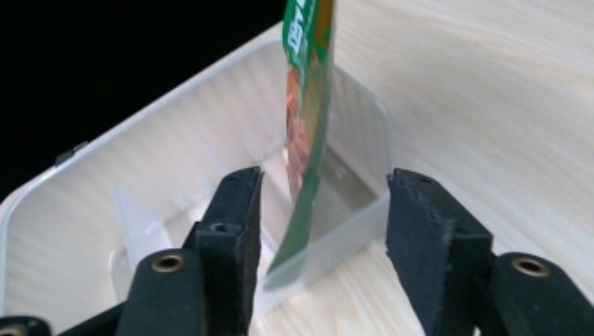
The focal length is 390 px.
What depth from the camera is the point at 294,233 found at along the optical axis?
19.5cm

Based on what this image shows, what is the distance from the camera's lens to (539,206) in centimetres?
24.5

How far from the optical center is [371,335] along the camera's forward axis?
23.0 cm

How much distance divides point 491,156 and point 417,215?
22.3 cm

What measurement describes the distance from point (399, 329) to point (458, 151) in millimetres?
136

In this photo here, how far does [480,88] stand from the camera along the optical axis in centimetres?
31.8

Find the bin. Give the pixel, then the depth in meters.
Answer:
(131, 197), 0.304 meters

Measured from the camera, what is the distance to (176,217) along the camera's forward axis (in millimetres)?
329

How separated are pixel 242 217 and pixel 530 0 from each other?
400 mm

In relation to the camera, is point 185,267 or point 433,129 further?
point 433,129

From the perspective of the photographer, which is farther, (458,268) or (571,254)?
(571,254)

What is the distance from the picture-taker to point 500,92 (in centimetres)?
31.0

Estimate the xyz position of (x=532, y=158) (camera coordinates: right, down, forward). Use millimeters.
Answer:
(160, -7, 267)

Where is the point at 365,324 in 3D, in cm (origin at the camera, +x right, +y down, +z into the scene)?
(4.1, 9.4, 23.4)

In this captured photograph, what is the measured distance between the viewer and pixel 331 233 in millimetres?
219

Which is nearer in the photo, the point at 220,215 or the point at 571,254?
the point at 220,215

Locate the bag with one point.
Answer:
(308, 108)

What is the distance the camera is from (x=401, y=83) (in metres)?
0.35

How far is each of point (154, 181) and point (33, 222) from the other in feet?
0.28
